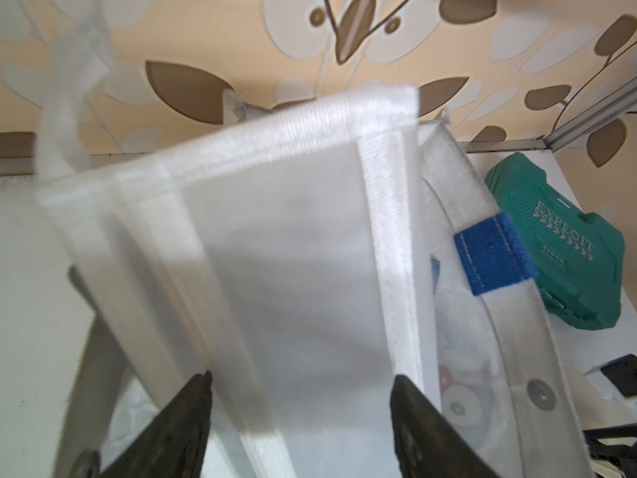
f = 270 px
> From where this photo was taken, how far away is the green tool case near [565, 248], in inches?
Around 17 inches.
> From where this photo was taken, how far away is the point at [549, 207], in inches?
Around 18 inches.
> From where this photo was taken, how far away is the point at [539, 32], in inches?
Around 14 inches.
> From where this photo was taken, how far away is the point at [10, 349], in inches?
Around 10 inches.
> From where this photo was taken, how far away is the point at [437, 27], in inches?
Around 12 inches.
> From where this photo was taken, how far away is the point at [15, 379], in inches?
Around 9 inches.
